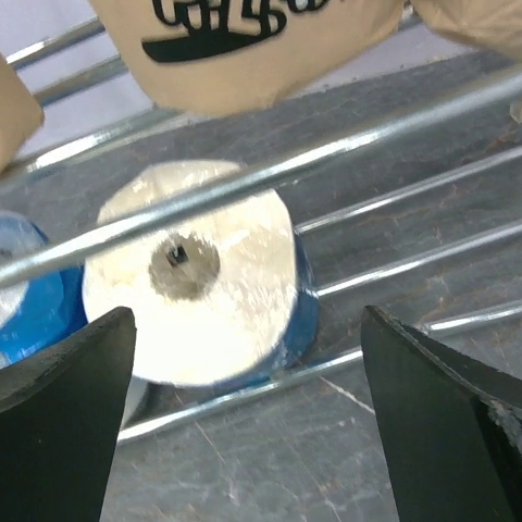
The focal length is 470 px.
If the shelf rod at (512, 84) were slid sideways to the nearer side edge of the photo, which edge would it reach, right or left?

right

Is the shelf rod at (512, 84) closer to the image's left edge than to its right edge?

no

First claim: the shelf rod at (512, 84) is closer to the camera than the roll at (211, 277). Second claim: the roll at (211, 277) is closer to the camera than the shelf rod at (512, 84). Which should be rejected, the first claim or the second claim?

the second claim

